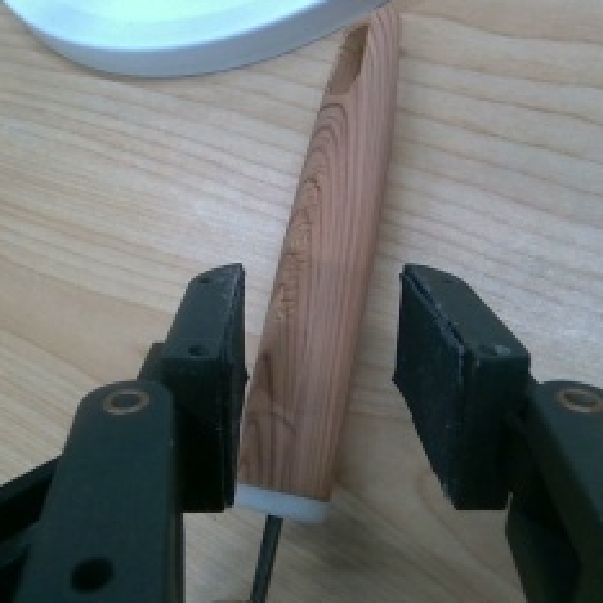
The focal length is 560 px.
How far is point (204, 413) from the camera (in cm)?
7.4
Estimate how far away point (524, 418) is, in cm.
7.1
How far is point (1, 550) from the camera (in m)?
0.061
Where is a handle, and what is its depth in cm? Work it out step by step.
Location: (325, 295)
Endpoints: (271, 295), (362, 313)
Apparent span = √((362 - 271)² + (313 - 295)²) = 93 px
Actual span ≈ 2.0 cm
Distance = focal length × actual span / apparent span = 560 × 2.0 / 93 = 12.0 cm
